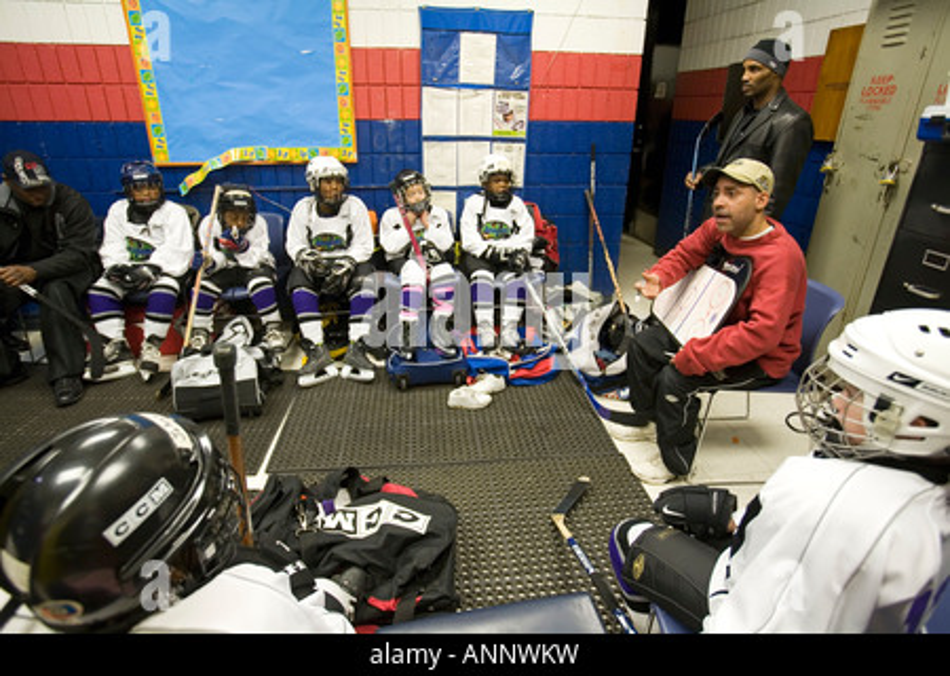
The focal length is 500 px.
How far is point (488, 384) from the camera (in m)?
2.965
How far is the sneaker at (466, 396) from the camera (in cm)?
282.8
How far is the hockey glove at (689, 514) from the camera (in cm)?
147.0
